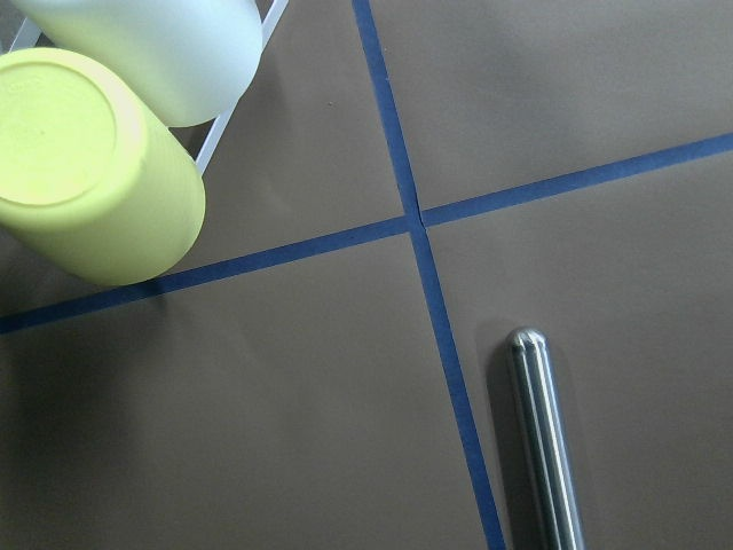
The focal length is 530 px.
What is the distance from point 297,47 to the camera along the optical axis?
1.018 feet

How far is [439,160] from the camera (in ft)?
1.006

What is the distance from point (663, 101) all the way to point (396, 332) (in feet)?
0.659

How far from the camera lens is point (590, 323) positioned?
30.3 cm

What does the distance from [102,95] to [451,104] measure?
201 mm

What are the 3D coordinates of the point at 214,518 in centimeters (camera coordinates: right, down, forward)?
(-8.9, 14.1, 31.1)

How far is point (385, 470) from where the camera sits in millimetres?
308

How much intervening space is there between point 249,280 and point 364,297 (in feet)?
0.224

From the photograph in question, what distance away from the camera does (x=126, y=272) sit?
8.24 inches

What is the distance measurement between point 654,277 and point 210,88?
25.4cm

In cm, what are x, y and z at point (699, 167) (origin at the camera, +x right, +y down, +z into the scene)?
(18.8, -6.3, 30.1)

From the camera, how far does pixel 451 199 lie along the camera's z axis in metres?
0.306

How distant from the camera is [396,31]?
0.308 m

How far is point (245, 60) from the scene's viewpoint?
223 mm

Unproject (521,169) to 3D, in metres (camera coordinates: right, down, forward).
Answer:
(0.088, -0.062, 0.305)

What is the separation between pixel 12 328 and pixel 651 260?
375 mm

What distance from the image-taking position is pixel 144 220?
18.1 centimetres

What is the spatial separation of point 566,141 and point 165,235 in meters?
0.224
